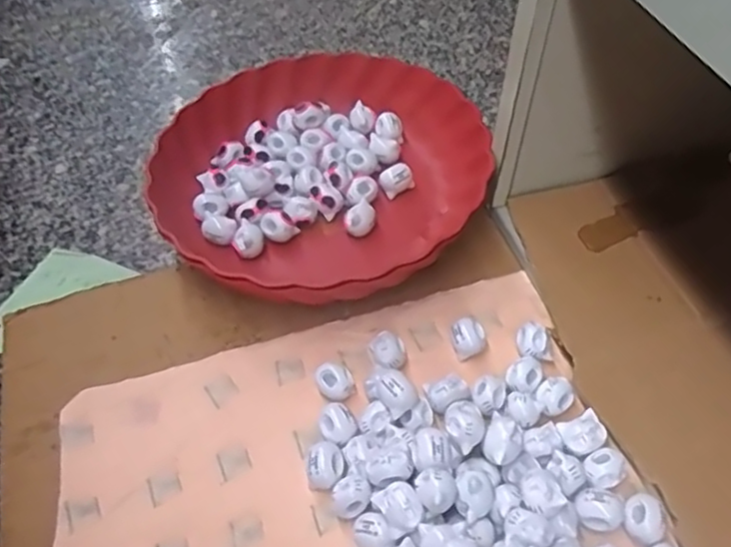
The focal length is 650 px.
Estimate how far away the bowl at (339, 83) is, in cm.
49.3
